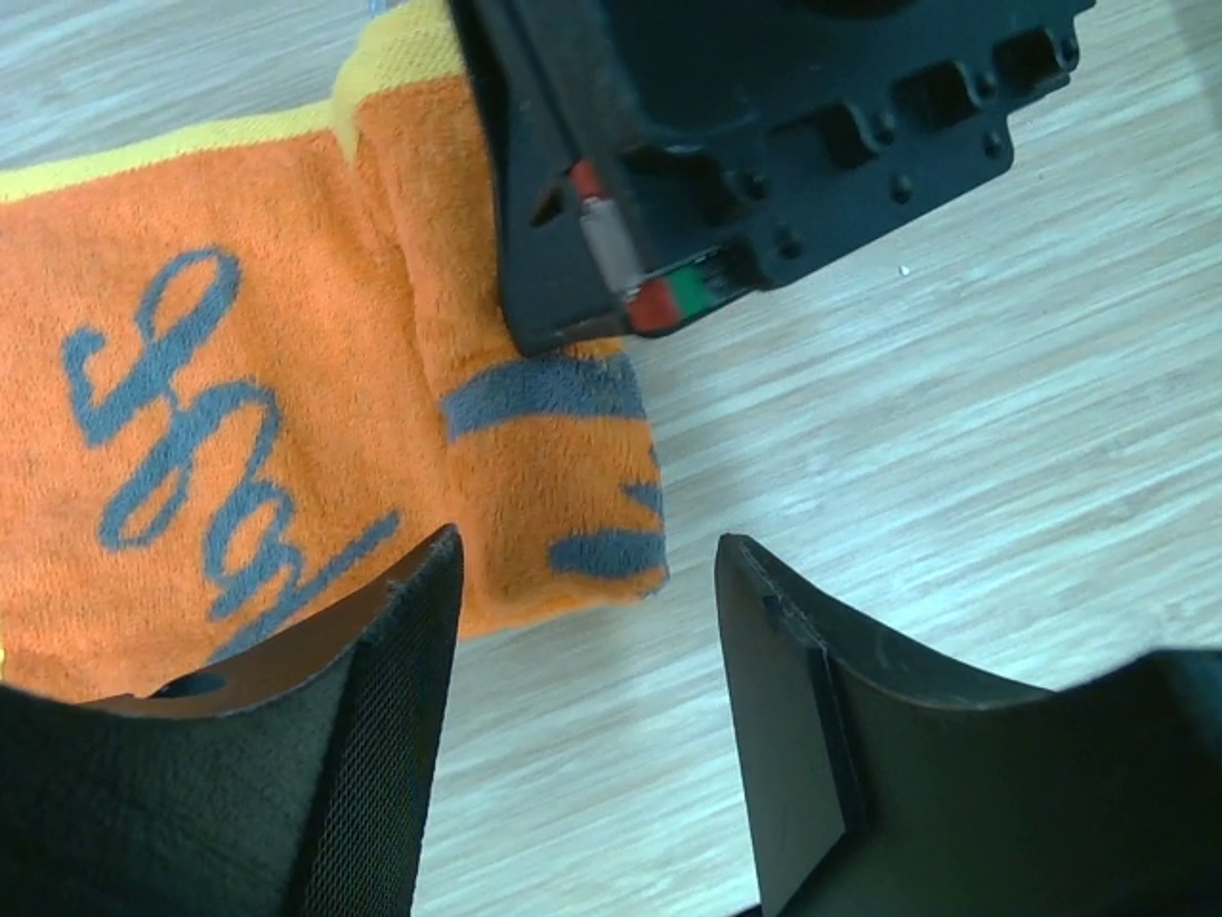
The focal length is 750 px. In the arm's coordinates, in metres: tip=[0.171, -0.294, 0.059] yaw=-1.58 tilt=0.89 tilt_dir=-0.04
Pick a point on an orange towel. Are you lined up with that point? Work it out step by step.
Orange towel: at (264, 381)
Spot straight below the gripper: (593, 546)
Offset right in the picture ≈ -0.078 m
Offset up in the picture ≈ 0.038 m
Picture right, in the arm's axes = (cos(yaw), sin(yaw)) = (cos(-1.58), sin(-1.58)) = (-0.009, -1.000)
Picture up, in the arm's axes = (-sin(yaw), cos(yaw)) = (1.000, -0.009)
Move = offset right × picture right + offset up × picture up = -0.078 × (-0.009, -1.000) + 0.038 × (1.000, -0.009) = (0.039, 0.078) m
Goal = tip + move = (0.171, -0.294) + (0.039, 0.078) = (0.210, -0.216) m
Length of the move = √(0.039² + 0.078²) = 0.087 m
Lined up (within 0.02 m)? 0.087 ≥ 0.02, so no
